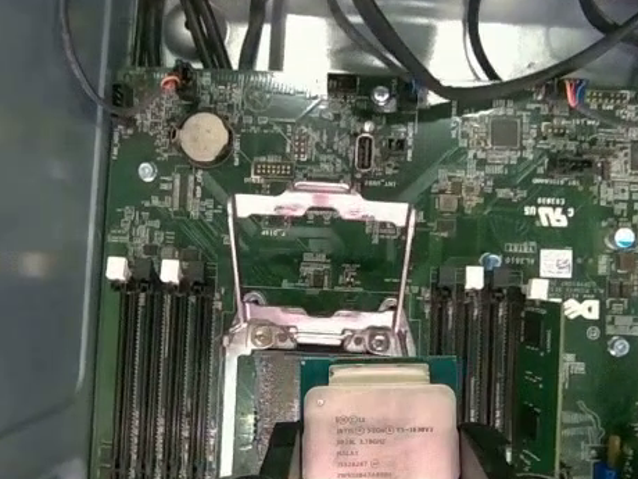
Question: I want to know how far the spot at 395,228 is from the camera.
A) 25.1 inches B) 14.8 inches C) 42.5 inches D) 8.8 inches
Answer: D

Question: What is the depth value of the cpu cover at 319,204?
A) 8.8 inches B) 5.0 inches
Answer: A

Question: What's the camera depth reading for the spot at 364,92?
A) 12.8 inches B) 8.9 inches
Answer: B

